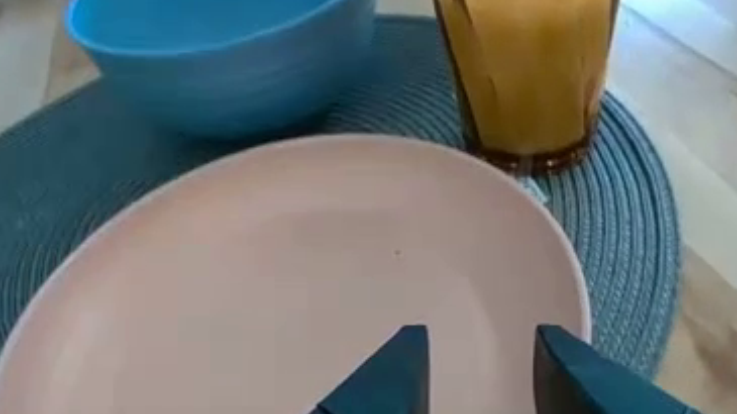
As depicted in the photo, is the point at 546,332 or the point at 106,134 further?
the point at 106,134

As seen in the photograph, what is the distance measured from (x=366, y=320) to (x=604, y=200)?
0.116 meters

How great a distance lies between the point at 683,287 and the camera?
9.23 inches

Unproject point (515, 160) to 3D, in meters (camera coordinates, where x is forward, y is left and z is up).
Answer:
(0.291, -0.067, 0.021)

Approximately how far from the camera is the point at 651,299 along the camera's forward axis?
9.08 inches

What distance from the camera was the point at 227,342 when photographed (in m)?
0.250

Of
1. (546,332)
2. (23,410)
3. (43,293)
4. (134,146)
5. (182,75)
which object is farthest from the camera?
(134,146)

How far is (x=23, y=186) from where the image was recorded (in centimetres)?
36.6

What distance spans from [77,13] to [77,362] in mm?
178

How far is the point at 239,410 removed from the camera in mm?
226

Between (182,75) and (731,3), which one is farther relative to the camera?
(731,3)

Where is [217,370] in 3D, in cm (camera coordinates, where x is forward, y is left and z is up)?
(24.1, 5.4, -6.0)

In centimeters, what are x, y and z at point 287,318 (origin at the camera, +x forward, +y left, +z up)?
(25.4, 3.0, -4.3)

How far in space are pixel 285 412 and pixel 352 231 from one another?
8.7 cm

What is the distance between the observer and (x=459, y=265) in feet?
0.834

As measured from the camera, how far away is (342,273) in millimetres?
266

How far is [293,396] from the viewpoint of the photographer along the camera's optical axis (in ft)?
0.742

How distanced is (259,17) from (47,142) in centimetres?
14.1

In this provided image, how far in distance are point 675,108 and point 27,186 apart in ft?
1.114

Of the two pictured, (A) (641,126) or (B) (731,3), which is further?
(B) (731,3)

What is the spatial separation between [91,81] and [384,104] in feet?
0.667

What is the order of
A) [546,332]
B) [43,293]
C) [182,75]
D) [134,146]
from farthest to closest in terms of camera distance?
[134,146] > [182,75] > [43,293] > [546,332]

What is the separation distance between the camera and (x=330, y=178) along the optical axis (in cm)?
29.2
